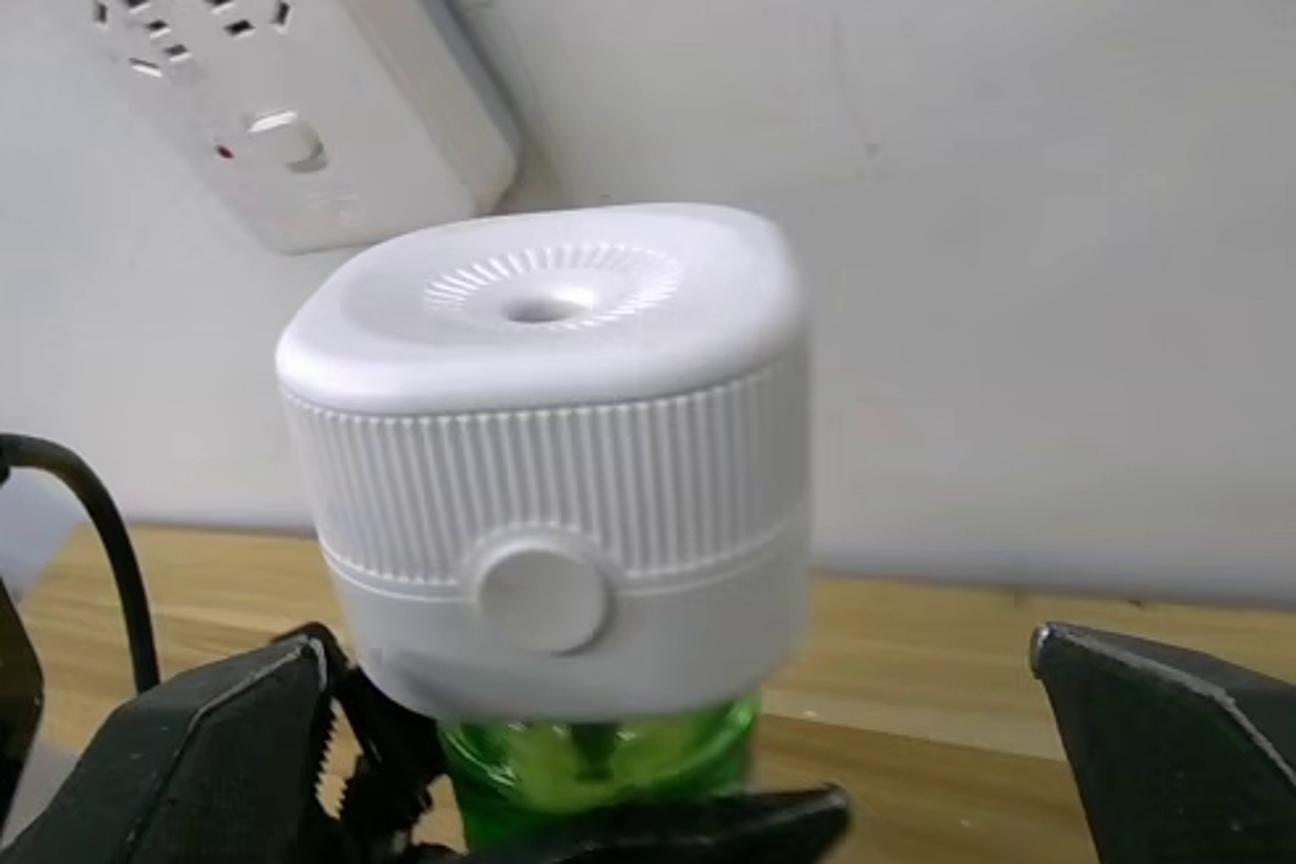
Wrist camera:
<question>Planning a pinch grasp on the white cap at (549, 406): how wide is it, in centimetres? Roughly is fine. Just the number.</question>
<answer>5</answer>
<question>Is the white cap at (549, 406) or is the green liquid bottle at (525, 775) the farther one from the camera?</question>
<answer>green liquid bottle</answer>
